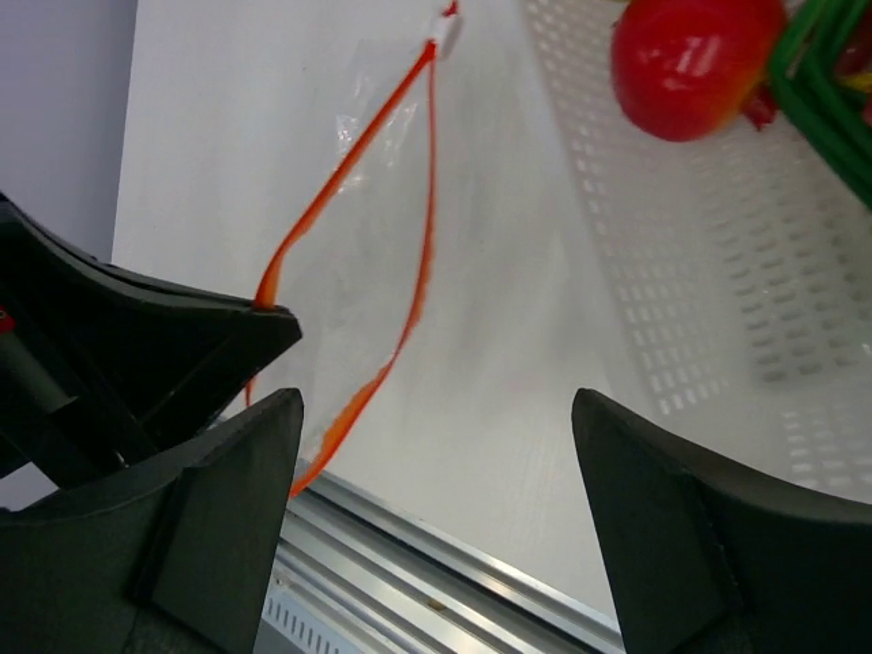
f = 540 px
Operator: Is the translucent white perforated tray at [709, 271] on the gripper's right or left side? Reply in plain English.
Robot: For alignment with the translucent white perforated tray at [709, 271], the direction of travel is right.
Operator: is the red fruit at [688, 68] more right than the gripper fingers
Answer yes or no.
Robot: Yes
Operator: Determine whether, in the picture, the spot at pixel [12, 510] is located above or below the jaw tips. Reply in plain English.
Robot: In the picture, the spot at pixel [12, 510] is below the jaw tips.
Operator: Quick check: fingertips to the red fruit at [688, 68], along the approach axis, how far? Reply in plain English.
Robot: In the gripper's forward direction, the gap from the tips to the red fruit at [688, 68] measures 158 millimetres.
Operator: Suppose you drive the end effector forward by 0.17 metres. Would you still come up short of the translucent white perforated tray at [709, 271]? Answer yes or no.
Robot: No
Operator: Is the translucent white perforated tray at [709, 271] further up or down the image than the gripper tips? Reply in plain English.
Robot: In the image, the translucent white perforated tray at [709, 271] appears further up.
